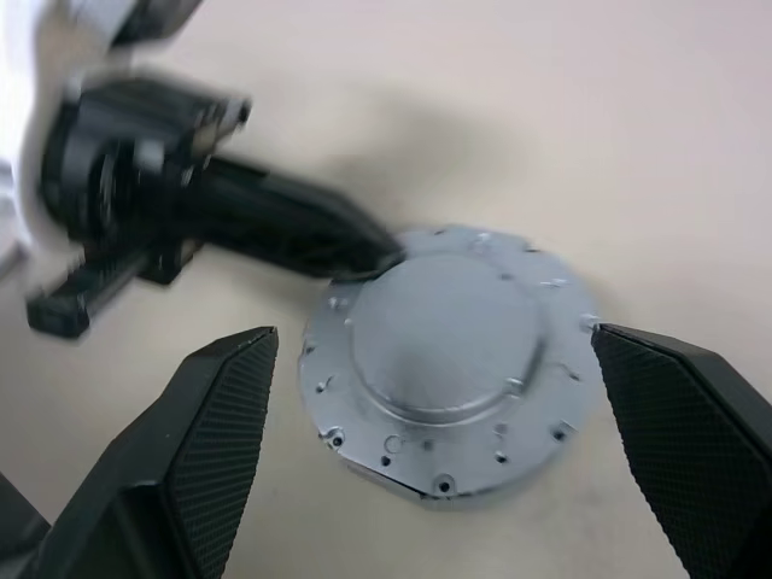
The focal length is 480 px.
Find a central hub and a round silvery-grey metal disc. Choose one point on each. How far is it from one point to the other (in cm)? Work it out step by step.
Central hub: pixel (446, 331), depth ≈ 14.5 cm
Round silvery-grey metal disc: pixel (451, 373), depth ≈ 13.9 cm
Offset in the image plane ≈ 1.2 cm
Depth offset = 14.5 - 13.9 = 0.6 cm
Total distance = sqrt(offset in the image plane^2 + depth offset^2) = sqrt(1.2^2 + 0.6^2) = 1.3 cm
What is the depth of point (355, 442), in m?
0.139
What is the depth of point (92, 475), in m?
0.059
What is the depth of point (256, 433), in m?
0.086
